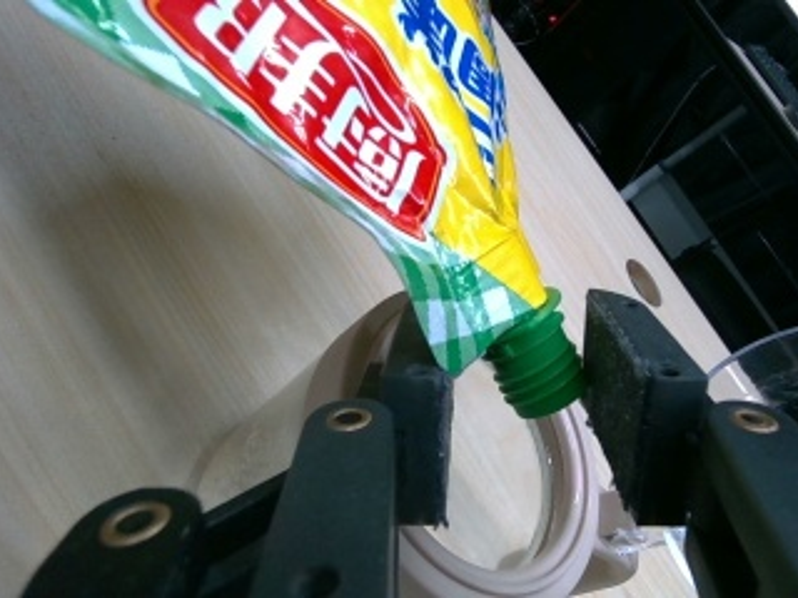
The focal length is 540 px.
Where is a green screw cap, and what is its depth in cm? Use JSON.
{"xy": [534, 357], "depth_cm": 9.1}
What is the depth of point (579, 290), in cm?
39.7
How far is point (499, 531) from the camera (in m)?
0.24
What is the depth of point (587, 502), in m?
0.14
